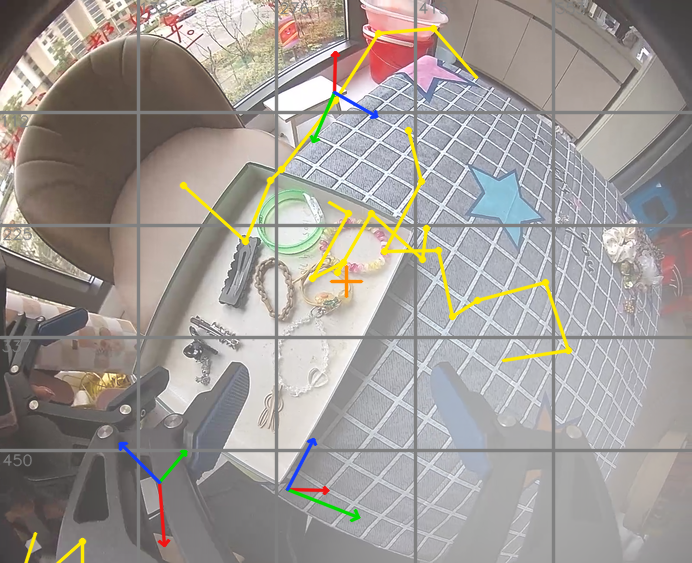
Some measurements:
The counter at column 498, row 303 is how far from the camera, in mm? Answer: 267 millimetres.
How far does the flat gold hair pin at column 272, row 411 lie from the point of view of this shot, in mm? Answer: 251 millimetres.
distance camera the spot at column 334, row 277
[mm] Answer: 276 millimetres.
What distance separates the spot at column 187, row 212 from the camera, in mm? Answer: 442 millimetres.
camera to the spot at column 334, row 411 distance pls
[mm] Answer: 254 millimetres.
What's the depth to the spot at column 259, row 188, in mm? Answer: 304 millimetres.
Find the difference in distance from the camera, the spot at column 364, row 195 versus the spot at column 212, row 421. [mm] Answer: 221 millimetres.
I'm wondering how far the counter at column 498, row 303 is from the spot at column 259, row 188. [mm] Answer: 319 millimetres.
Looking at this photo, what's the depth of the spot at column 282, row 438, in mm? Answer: 247 millimetres.
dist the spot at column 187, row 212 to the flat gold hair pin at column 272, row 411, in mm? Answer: 410 millimetres.
